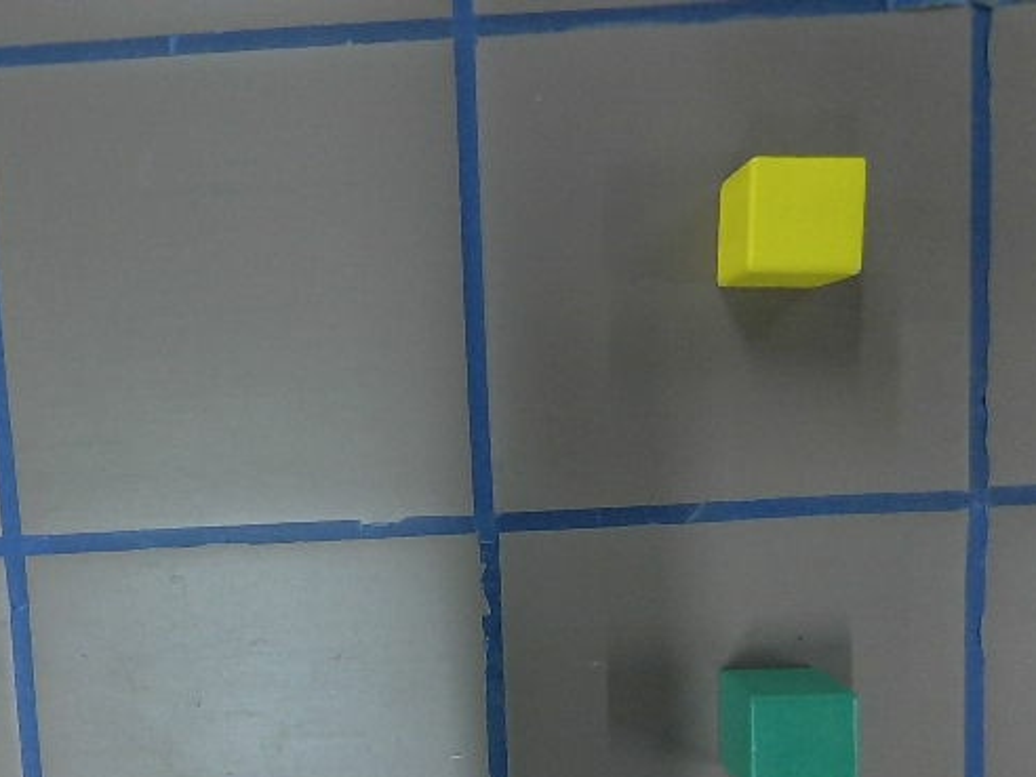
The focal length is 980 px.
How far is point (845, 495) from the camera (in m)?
0.480
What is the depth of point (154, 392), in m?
0.484
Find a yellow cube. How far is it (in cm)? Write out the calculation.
Pixel: (792, 211)
Edge pixels: (721, 222), (862, 222)
Apparent span = 862 - 721 = 141 px
True span ≈ 6.0 cm
Depth = focal length · true span / apparent span = 980 · 6.0 / 141 = 41.7 cm
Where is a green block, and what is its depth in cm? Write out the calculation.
Pixel: (786, 721)
Edge pixels: (721, 733), (858, 733)
Apparent span = 858 - 721 = 137 px
True span ≈ 6.1 cm
Depth = focal length · true span / apparent span = 980 · 6.1 / 137 = 43.6 cm
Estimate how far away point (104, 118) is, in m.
0.473
